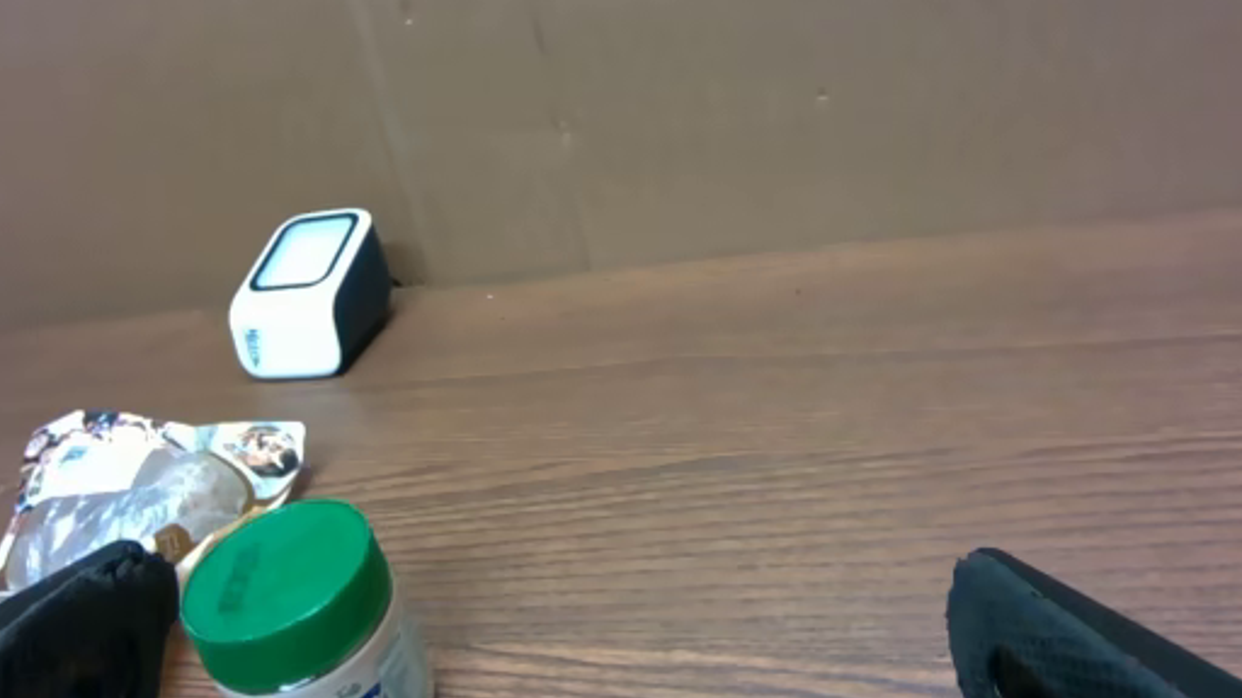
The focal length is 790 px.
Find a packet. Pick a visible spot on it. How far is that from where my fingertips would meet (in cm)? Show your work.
Where the fingertips would meet: at (573, 585), depth ≈ 9.5 cm
Packet: at (132, 478), depth ≈ 40.0 cm
Forward = object depth - fingertip depth = 40.0 - 9.5 = 30.5 cm
Right of the fingertips ≈ -22.7 cm
Down from the fingertips ≈ 5.8 cm
Distance = sqrt(forward^2 + right^2 + down^2) = sqrt(30.5^2 + (-22.7)^2 + 5.8^2) = 38.5 cm
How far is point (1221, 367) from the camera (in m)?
0.386
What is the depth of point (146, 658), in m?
0.091
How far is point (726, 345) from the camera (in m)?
0.504
